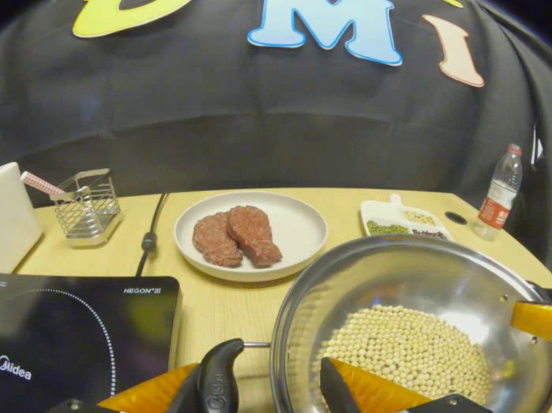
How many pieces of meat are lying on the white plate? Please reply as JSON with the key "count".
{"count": 2}

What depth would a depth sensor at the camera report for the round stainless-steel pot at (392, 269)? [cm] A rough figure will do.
24

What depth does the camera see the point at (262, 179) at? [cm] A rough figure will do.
60

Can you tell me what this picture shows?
A light wooden table in front of a dark cloth backdrop holds a black cooktop, a small wire basket, a white plate of meat, a divided white dish, a plastic bottle and a large metal pan of pale round beans, with orange and black gripper parts at the bottom and right edges.

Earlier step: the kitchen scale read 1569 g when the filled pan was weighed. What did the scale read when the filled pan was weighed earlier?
The scale read 1569 g.

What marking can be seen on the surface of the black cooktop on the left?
It has a dotted white curve marking the heating area, along with white brand lettering.

